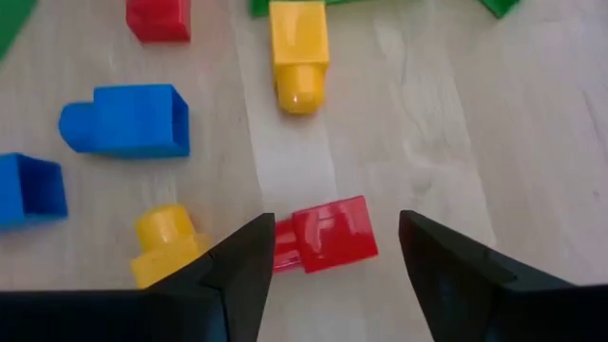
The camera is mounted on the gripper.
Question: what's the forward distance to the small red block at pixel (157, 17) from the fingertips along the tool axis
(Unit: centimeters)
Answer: 9.0 cm in the pointing direction.

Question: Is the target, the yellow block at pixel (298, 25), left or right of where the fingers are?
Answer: It's left for the yellow block at pixel (298, 25).

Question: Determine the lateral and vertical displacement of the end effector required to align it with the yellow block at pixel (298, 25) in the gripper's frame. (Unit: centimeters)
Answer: The gripper should go 1.4 cm left and 7.2 cm up.

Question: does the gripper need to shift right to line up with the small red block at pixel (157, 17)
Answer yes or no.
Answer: No

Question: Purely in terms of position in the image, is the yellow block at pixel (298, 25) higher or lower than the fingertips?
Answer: The yellow block at pixel (298, 25) is higher in the image.

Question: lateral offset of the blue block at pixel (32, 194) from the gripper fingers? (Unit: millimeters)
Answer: Close to 145 mm left.

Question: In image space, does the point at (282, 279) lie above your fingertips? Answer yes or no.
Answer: No.

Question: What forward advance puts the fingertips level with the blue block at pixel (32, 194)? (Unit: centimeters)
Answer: Approx. 4.0 cm.

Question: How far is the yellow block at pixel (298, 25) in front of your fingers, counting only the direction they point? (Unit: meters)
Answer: 0.085 m or so.

